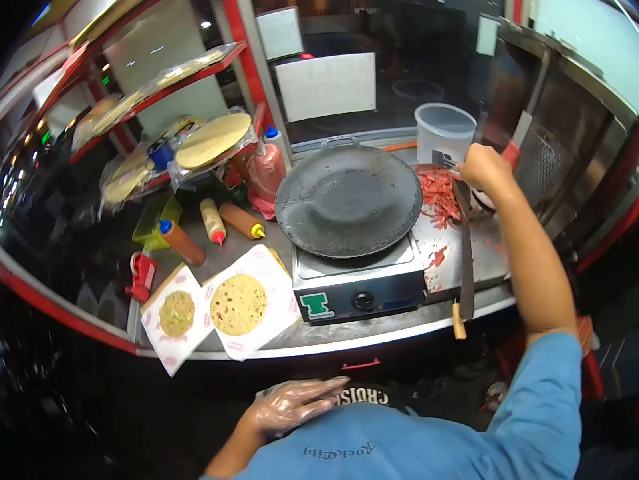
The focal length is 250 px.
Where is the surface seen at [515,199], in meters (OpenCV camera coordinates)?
(0.273, -0.060, 0.261)

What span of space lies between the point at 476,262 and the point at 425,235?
0.155m

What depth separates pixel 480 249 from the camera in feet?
1.782

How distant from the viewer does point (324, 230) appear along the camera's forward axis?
515mm

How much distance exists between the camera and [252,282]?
649 mm

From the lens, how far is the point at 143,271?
0.678 metres

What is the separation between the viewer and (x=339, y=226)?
516 mm

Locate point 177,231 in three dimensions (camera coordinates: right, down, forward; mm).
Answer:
(-399, -25, 607)

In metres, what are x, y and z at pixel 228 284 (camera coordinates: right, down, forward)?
(-0.256, 0.123, 0.652)

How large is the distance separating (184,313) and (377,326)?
21.25 inches

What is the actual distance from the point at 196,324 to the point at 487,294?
0.794 metres

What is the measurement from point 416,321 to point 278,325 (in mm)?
332

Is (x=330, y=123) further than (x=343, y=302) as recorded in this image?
Yes

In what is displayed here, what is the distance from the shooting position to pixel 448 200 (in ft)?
2.038

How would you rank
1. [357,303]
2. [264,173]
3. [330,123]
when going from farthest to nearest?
[330,123] > [264,173] > [357,303]

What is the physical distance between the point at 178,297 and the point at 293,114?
68.0cm

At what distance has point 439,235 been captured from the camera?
585 mm

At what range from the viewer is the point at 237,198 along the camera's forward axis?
78.6 cm

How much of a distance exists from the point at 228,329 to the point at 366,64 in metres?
0.840

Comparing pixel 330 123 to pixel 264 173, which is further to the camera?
pixel 330 123

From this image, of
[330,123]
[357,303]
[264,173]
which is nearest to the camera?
[357,303]

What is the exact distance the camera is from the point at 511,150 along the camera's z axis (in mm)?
387
